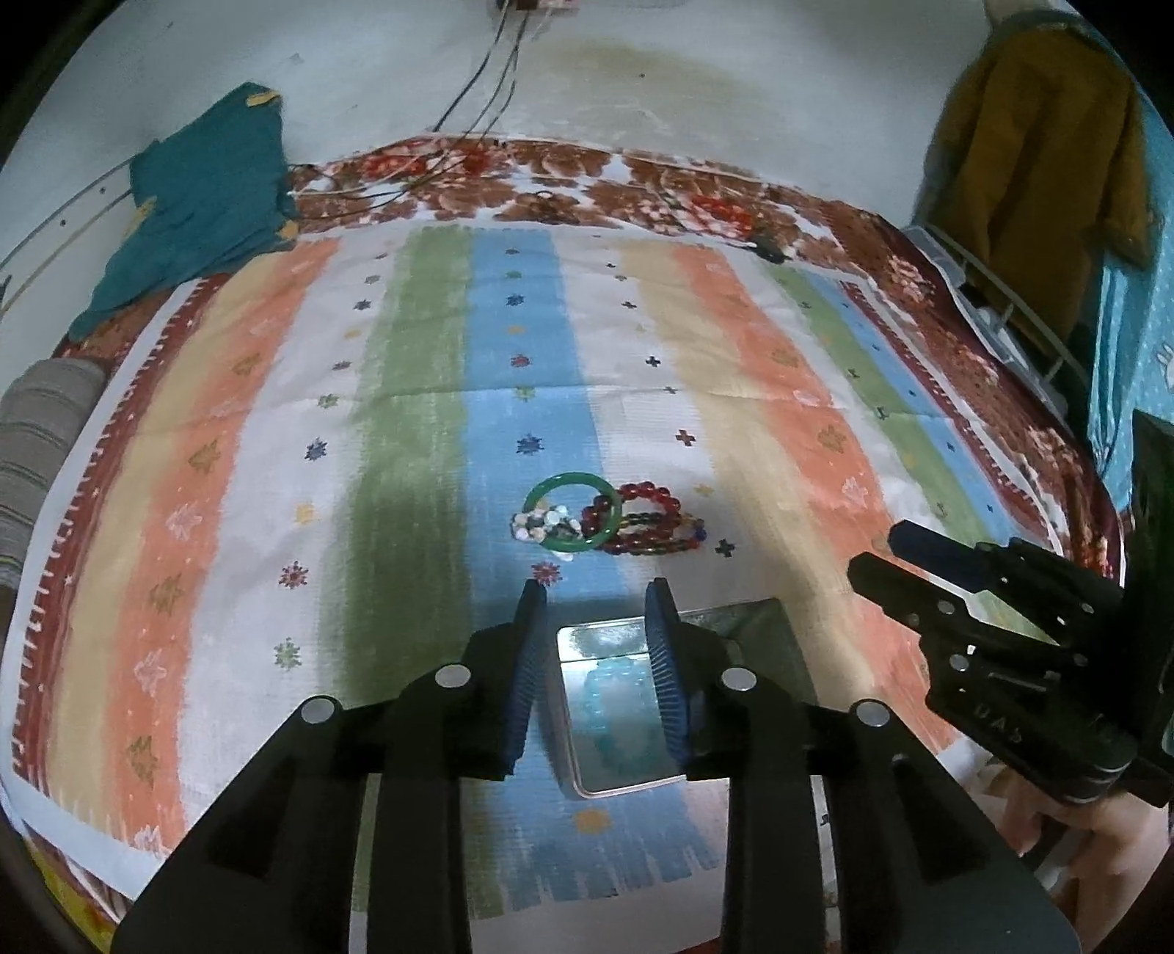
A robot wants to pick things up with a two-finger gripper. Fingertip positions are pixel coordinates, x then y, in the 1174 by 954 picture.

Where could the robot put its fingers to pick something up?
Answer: [[591, 820], [614, 759]]

